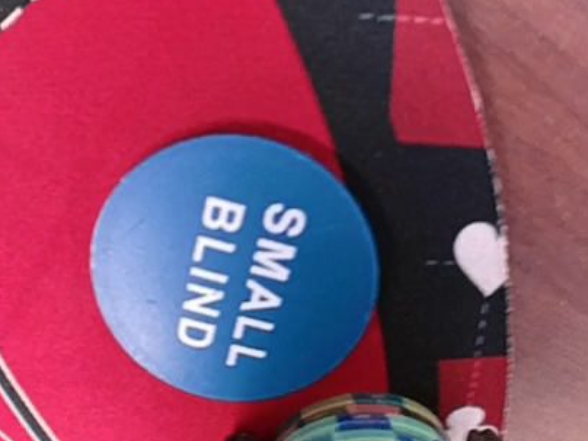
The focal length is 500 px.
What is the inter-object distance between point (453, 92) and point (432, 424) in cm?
6.4

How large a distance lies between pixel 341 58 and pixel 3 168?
63 mm

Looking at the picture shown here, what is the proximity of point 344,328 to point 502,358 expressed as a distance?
0.04 metres

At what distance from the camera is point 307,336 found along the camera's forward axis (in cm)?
8.5

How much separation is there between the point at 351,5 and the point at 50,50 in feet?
0.17

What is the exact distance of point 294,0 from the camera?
72 mm

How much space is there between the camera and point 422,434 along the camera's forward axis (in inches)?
3.23

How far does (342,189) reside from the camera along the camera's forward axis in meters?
0.08

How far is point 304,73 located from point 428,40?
2.0 cm

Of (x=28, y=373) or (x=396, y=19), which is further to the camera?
(x=28, y=373)

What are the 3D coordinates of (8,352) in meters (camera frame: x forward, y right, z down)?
(0.091, -0.061, 0.028)

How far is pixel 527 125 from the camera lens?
0.08 meters

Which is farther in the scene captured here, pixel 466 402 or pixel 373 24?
pixel 466 402

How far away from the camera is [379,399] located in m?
0.09

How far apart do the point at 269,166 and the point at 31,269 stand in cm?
5.0

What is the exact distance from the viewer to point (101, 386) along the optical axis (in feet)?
0.30

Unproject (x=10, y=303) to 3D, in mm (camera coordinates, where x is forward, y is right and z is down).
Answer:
(87, -57, 17)

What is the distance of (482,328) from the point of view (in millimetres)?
88

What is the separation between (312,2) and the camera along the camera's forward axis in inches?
2.82

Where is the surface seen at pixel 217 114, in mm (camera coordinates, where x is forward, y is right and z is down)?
(77, -12, -17)
